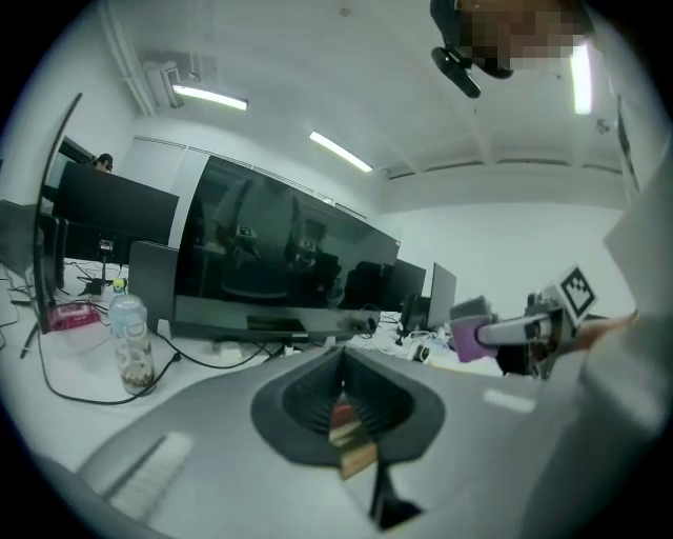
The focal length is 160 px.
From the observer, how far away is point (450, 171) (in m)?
2.70

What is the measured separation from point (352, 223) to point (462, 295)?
2.68m

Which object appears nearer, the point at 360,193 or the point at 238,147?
the point at 238,147

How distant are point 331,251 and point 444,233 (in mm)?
3031

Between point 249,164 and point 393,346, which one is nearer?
point 393,346

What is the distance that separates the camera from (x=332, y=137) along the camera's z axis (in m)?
2.73

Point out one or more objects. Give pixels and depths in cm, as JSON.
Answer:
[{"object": "cloth", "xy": [465, 339], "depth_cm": 16.5}]

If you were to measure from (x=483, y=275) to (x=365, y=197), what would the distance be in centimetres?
312.4

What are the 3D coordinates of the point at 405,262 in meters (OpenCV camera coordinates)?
(0.492, -0.054, 1.147)

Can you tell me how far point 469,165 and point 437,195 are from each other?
3.158ft

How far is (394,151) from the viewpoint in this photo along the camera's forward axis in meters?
2.74

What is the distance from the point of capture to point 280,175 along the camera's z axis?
2.69 metres

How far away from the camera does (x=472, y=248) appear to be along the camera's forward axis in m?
2.21

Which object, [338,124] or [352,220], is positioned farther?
[338,124]

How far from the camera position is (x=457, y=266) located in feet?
7.72

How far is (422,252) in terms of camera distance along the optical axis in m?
2.91

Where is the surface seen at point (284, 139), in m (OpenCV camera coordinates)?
(-1.116, -2.614, 2.558)

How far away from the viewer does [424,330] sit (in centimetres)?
93.5
